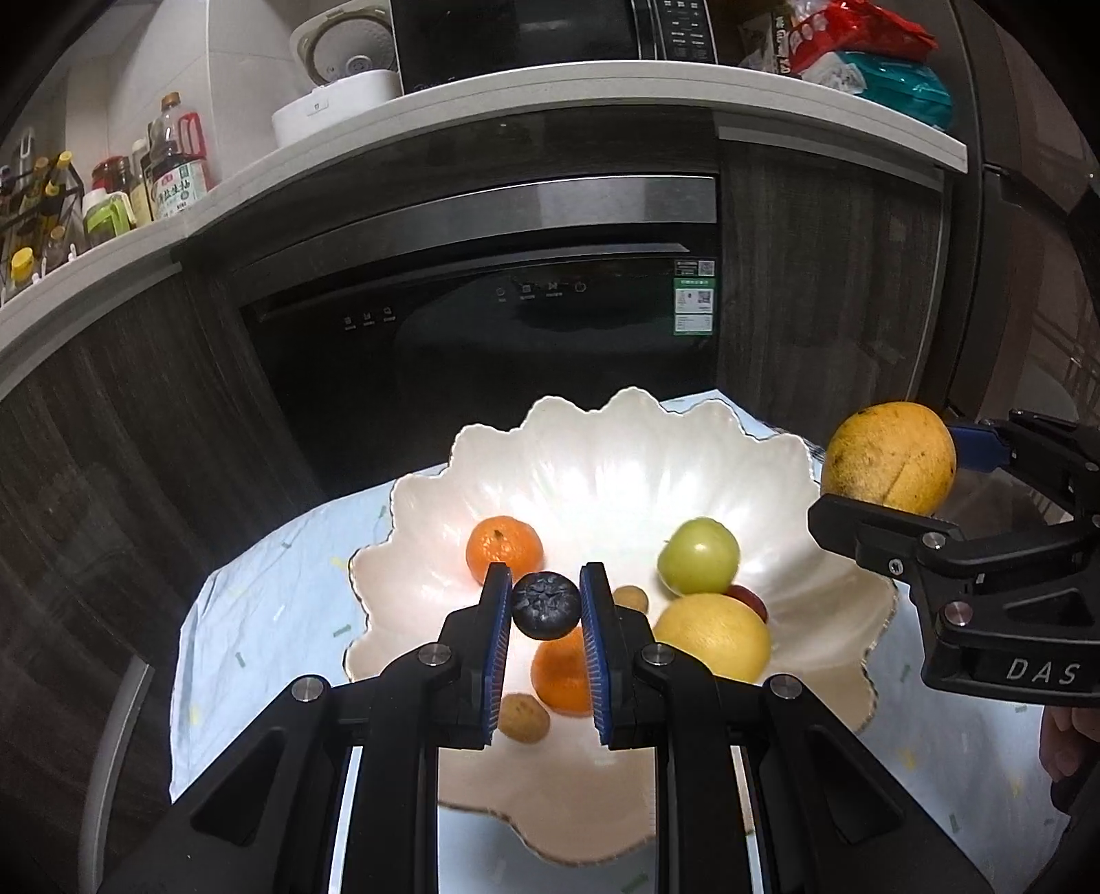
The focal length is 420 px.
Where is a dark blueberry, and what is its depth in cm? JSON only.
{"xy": [545, 606], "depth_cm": 11.4}
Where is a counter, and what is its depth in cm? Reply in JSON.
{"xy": [482, 111], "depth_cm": 26.9}
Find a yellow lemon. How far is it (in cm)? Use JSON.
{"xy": [716, 637], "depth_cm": 16.6}
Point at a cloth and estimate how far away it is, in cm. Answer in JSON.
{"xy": [262, 585], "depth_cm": 28.1}
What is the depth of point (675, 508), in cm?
29.0
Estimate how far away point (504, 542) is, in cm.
24.4
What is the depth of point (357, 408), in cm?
52.6
